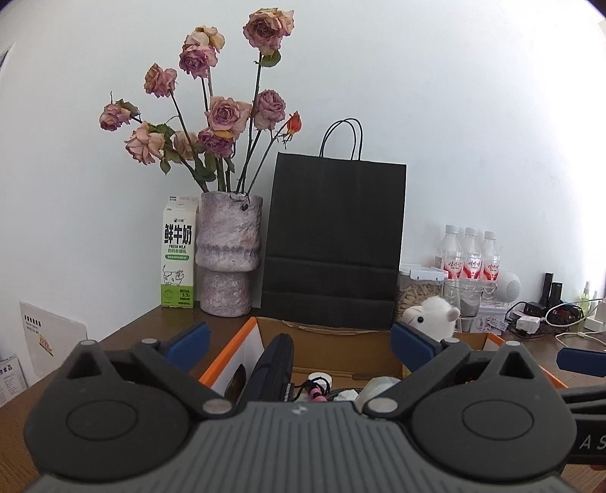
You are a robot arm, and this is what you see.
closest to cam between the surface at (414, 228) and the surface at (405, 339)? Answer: Out of the surface at (414, 228) and the surface at (405, 339), closest to the camera is the surface at (405, 339).
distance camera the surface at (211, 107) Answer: Along the camera's viewing axis, the surface at (211, 107) is 40.0 centimeters out.
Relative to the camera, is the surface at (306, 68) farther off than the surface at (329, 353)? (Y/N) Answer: Y
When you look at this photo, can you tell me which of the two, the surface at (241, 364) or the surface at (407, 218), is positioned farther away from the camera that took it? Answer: Of the surface at (241, 364) and the surface at (407, 218), the one sitting further away is the surface at (407, 218).
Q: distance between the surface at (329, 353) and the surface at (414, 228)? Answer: Measured in 3D, the distance from the surface at (329, 353) to the surface at (414, 228) is 40.8 centimeters.
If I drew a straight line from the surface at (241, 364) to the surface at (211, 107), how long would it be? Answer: From the surface at (241, 364) to the surface at (211, 107) it is 38.5 centimeters.
